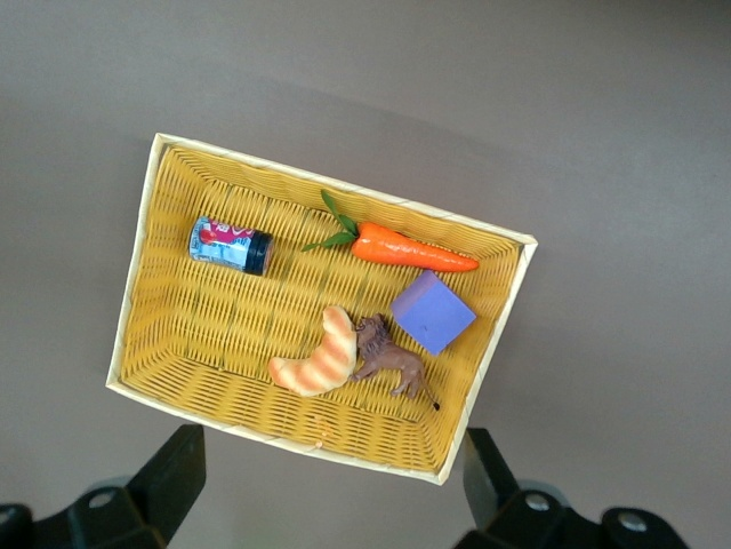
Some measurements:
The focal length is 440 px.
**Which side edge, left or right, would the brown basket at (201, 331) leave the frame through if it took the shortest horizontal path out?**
Left

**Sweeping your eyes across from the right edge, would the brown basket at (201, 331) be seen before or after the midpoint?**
After

